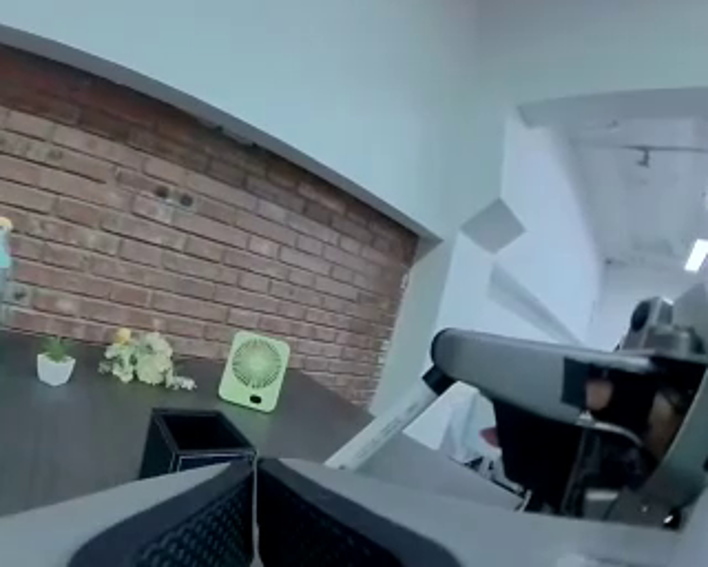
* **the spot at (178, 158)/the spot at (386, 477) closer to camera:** the spot at (386, 477)
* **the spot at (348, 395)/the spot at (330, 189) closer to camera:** the spot at (330, 189)
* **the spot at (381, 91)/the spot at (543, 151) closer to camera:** the spot at (381, 91)
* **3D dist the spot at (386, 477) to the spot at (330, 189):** 3.1 ft
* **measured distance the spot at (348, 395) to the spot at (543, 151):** 7.9 ft
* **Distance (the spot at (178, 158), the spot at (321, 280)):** 2.1 ft
